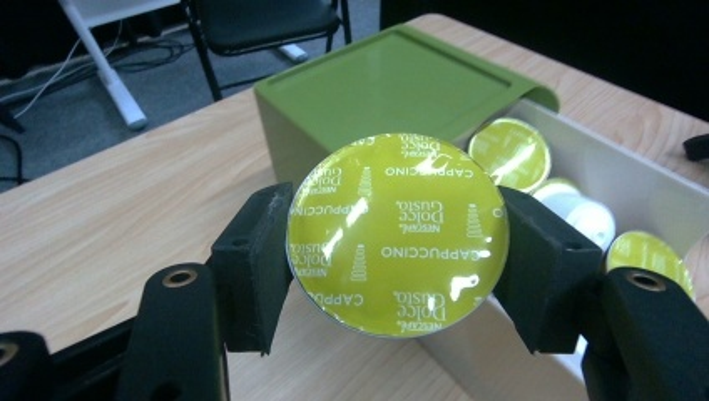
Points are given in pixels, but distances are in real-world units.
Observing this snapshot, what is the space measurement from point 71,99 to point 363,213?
1928 millimetres

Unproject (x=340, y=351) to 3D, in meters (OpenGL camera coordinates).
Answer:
(-0.010, -0.103, -0.248)

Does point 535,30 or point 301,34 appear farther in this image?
point 301,34

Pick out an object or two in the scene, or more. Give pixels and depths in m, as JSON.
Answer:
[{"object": "yellow-green capsule", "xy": [397, 233], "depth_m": 0.075}]

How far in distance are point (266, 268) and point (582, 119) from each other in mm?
447

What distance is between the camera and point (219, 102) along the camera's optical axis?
444 millimetres

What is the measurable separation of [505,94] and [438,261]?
0.183 meters

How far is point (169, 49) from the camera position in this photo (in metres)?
1.769

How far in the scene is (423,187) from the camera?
0.079 meters

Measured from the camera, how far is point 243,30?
3.135ft

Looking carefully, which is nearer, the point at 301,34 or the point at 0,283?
the point at 0,283

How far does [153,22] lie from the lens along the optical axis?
5.806ft

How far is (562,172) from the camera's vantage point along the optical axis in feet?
0.787

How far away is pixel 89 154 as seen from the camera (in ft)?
4.242

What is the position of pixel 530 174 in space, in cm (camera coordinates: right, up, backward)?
(11.2, 1.7, -23.0)

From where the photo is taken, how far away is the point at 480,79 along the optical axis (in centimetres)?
23.8

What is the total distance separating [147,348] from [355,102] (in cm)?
19.5

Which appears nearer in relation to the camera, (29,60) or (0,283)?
(0,283)
